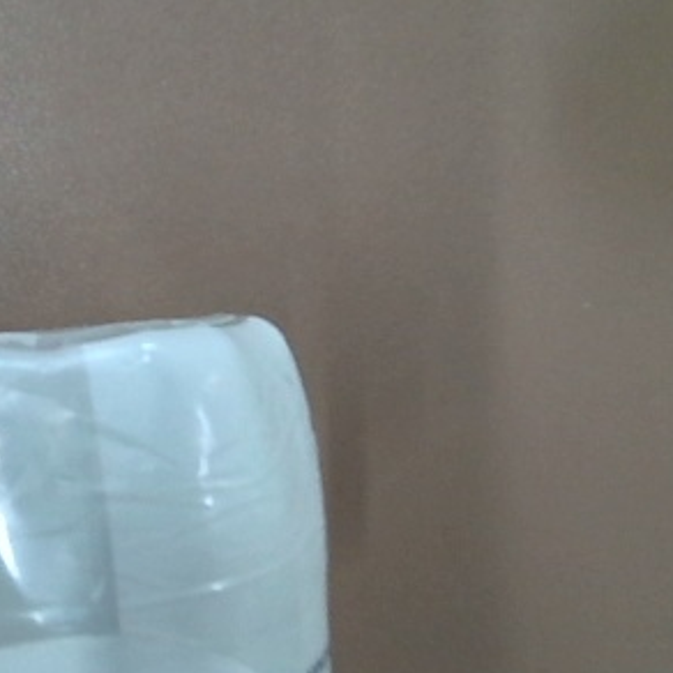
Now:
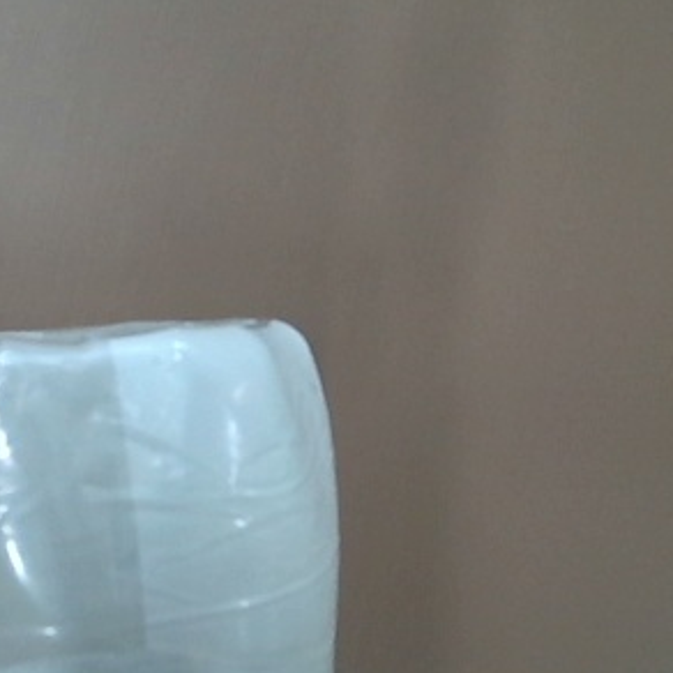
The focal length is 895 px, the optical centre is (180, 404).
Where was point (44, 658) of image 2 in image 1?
moved
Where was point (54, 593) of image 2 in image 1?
moved
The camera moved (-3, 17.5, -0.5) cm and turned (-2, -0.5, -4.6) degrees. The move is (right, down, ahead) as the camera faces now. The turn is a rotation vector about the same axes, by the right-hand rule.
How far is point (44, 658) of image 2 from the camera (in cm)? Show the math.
Same point in image 1: it moved, so can't triangulate
Estimated depth ≈ 10.2 cm
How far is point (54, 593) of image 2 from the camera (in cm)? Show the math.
Same point in image 1: it moved, so can't triangulate
Estimated depth ≈ 10.3 cm
